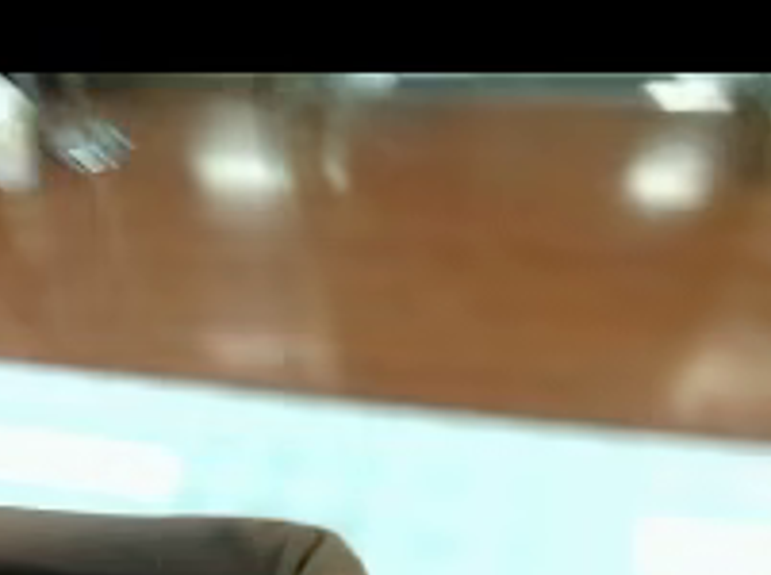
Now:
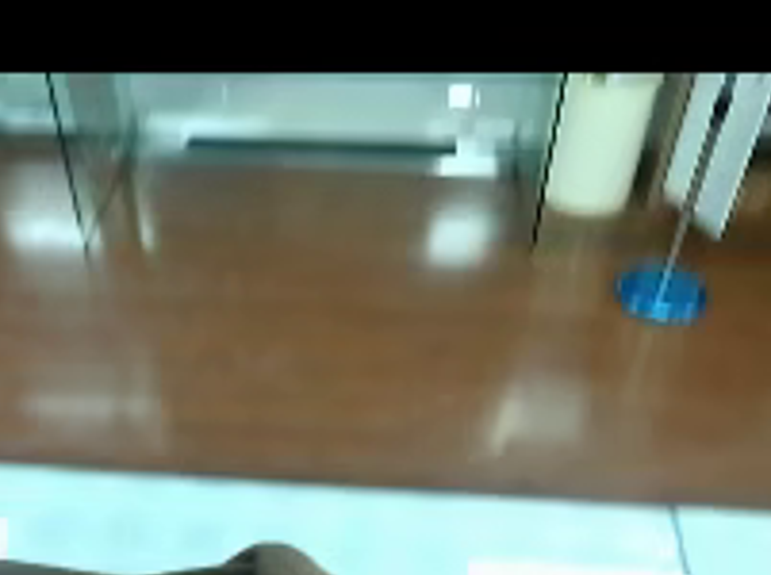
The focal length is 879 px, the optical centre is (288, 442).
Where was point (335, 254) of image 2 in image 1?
[534, 194]
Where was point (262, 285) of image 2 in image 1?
[452, 225]
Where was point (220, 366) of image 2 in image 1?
[401, 305]
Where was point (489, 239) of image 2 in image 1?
[708, 178]
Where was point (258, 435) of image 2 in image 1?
[436, 377]
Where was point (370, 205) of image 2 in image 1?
[577, 142]
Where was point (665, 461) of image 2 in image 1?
out of view
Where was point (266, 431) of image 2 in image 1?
[444, 373]
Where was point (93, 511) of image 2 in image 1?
[262, 442]
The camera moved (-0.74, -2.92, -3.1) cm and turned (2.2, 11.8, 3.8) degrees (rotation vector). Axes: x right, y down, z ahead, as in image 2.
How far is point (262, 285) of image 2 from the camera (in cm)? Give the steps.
Match in image 1: (452, 225)
Lens distortion: small
Without the rotation = (452, 225) rotated by (-2.2, -11.8, -3.8) degrees = (255, 259)
Disparity in y = 259 − 285 = -26 px
Pixels from centre = 259 − 442 = -183 px
Depth = (focal length × move down − pixels from centre × move ahead) / disparity = (879 × (-2.92) − (-183) × (-3.1)) / (-26) = (-2566.68 − 567.3) / (-26) = -3133.98 / (-26) = 120.5 cm
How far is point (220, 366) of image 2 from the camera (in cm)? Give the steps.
Match in image 1: (401, 305)
Lens distortion: small
Without the rotation = (401, 305) rotated by (-2.2, -11.8, -3.8) degrees = (211, 339)
Disparity in y = 339 − 366 = -27 px
Pixels from centre = 339 − 442 = -103 px
Depth = (focal length × move down − pixels from centre × move ahead) / disparity = (879 × (-2.92) − (-103) × (-3.1)) / (-27) = (-2566.68 − 319.3) / (-27) = -2885.98 / (-27) = 106.9 cm
